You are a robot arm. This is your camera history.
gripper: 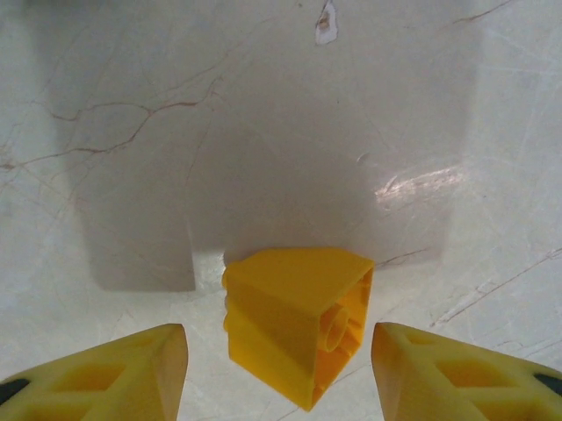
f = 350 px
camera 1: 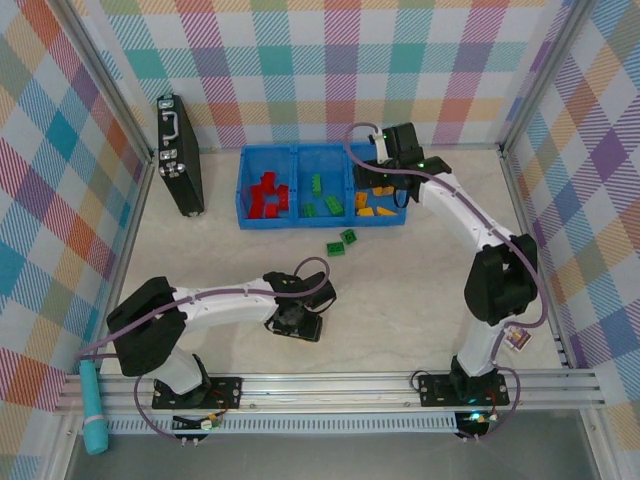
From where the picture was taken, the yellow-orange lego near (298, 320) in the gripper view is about 7.9 centimetres away.
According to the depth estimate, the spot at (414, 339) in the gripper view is 7.9 centimetres from the camera.
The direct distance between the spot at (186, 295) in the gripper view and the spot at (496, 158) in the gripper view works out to 10.1 centimetres.
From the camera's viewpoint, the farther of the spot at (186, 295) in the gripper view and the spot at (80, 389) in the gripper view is the spot at (186, 295) in the gripper view.
